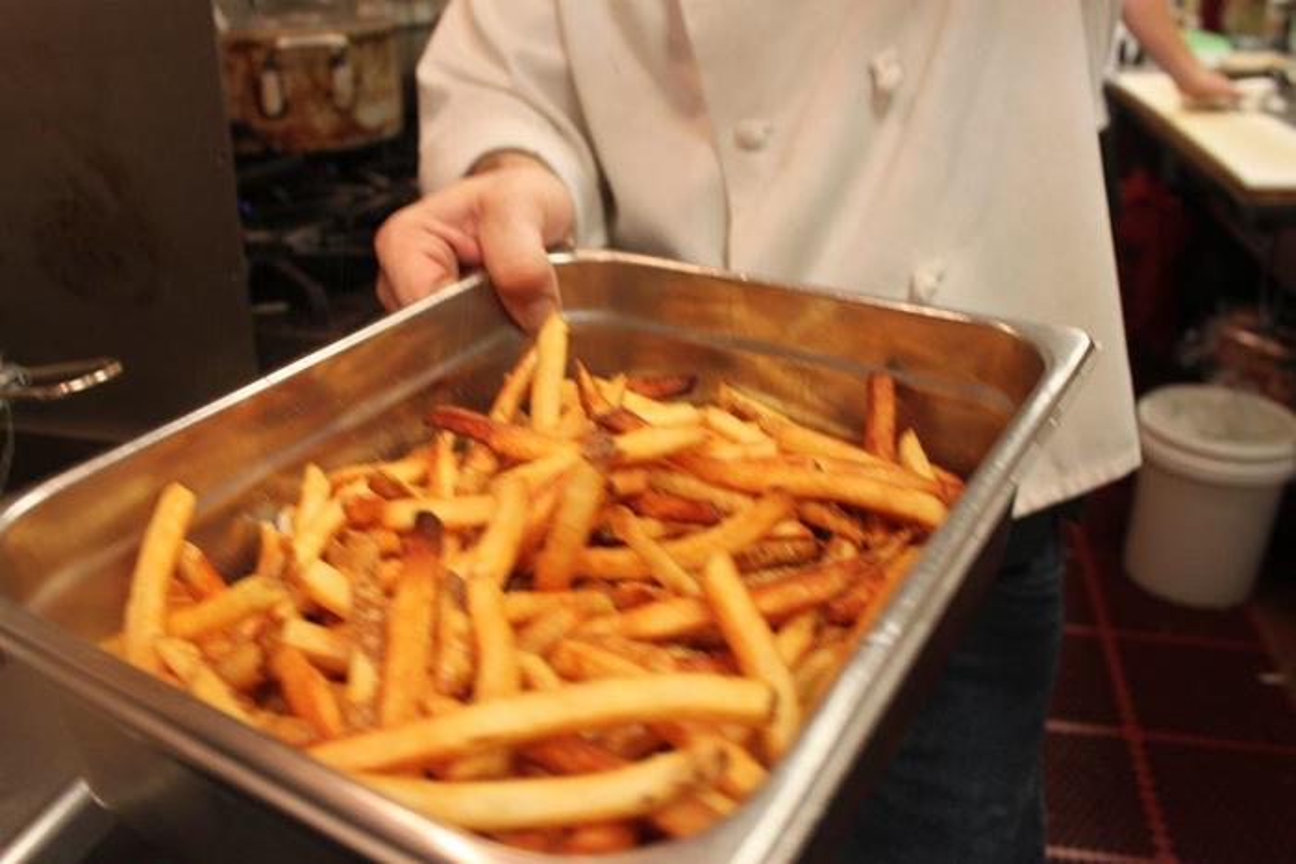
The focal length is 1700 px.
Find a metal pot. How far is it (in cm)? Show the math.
Location: (311, 82)
Edge pixels: (224, 82), (400, 82)
Size in the image = 400 − 224 = 176 px
Real size ≈ 31.0 cm
Depth = focal length × real size / size in the image = 1700 × 31.0 / 176 = 299.4 cm
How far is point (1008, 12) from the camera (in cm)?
217.2
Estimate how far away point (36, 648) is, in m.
1.594
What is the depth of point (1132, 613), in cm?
397.6
